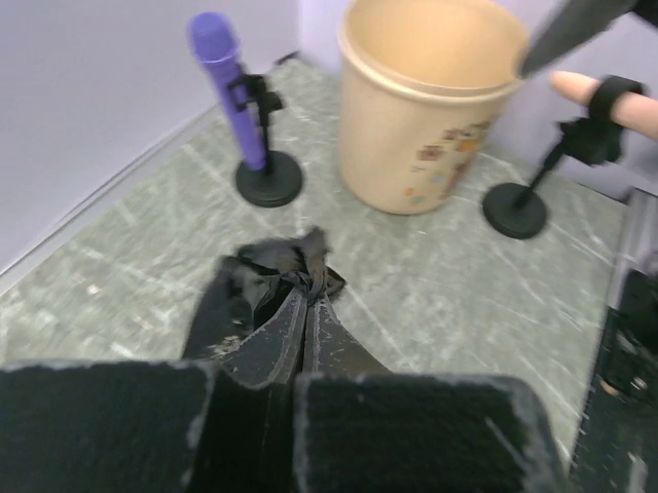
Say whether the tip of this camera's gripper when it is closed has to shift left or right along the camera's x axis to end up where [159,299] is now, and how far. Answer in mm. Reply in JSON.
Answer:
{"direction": "left", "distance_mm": 217}

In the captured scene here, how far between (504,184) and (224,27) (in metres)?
0.498

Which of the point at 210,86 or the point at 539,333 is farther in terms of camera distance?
the point at 210,86

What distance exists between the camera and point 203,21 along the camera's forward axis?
40.2 centimetres

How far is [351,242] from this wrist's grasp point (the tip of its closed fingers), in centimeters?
45.9

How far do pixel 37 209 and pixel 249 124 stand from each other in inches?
12.83

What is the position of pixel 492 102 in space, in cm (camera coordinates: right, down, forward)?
(18.6, -16.6, 45.0)

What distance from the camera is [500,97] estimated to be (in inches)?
17.52

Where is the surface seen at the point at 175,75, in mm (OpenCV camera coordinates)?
(-248, -283, 650)

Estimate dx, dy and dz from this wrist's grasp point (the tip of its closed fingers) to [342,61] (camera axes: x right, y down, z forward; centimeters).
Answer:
(2.5, -25.1, 34.7)

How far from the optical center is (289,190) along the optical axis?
2.082ft

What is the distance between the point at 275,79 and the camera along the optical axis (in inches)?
31.75

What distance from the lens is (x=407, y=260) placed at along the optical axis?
595 mm

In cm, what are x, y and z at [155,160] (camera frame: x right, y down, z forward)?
(-28.6, -14.7, 66.7)

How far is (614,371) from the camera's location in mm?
516

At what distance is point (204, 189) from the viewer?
641 millimetres

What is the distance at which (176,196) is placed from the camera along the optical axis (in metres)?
0.629

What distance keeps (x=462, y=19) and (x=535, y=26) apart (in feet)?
0.480

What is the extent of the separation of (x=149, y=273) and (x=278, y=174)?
0.805 ft

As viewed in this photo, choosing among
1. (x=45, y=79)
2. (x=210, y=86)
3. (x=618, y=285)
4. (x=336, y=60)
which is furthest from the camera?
(x=336, y=60)

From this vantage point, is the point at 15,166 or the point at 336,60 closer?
the point at 15,166

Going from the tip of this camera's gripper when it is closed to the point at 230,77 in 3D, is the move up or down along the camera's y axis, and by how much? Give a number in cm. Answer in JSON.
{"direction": "up", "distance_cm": 21.0}

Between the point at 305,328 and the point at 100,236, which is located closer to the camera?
the point at 305,328

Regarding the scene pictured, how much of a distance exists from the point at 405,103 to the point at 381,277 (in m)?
0.241

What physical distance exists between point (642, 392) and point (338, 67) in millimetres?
752

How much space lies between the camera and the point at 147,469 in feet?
0.096

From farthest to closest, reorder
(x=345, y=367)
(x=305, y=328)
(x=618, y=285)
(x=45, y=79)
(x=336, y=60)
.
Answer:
(x=336, y=60) → (x=618, y=285) → (x=45, y=79) → (x=305, y=328) → (x=345, y=367)
